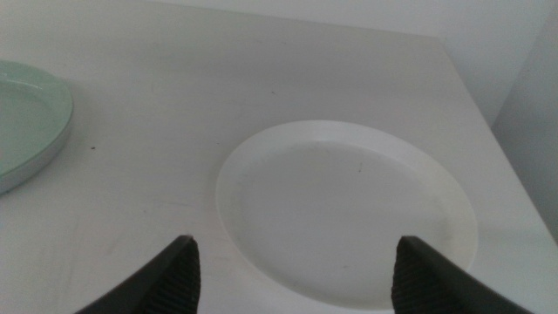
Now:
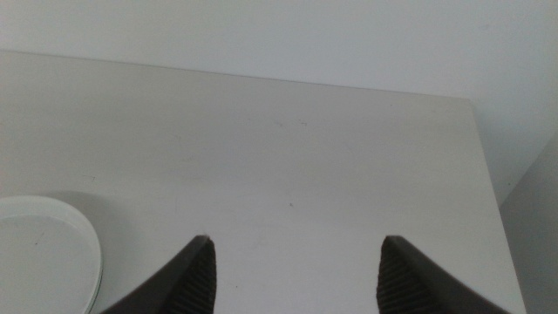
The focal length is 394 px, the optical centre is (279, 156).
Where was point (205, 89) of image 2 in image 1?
[183, 16]
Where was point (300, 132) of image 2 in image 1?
[279, 48]
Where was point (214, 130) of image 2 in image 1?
[192, 41]
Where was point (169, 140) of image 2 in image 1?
[145, 45]
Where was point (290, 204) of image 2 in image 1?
[272, 92]
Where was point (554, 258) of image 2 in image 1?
[530, 189]
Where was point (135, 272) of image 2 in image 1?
[104, 130]
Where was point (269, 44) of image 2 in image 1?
out of view
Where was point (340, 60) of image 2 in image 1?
out of view
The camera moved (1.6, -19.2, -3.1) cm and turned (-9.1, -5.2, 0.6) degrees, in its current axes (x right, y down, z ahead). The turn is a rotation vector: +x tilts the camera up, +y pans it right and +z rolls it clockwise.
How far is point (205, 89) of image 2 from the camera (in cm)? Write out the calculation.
Same point in image 1: (183, 16)
Lens distortion: small
With the camera's turn undone = (183, 16) rotated by (9.1, 5.2, -0.6) degrees = (213, -55)
Shift in y = -55 - 89 = -144 px
Pixels from centre = -55 - 156 = -211 px
Depth = (focal length · move down - pixels from centre · move ahead) / shift = (394 · (-19.2) - (-211) · (-3.1)) / (-144) = (-7564.8 - 654.1) / (-144) = -8218.9 / (-144) = 57.1 cm
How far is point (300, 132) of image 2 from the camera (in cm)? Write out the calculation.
Same point in image 1: (279, 48)
Lens distortion: small
With the camera's turn undone = (279, 48) rotated by (9.1, 5.2, -0.6) degrees = (314, -24)
Shift in y = -24 - 132 = -156 px
Pixels from centre = -24 - 156 = -180 px
Depth = (focal length · move down - pixels from centre · move ahead) / shift = (394 · (-19.2) - (-180) · (-3.1)) / (-156) = (-7564.8 - 558) / (-156) = -8122.8 / (-156) = 52.1 cm
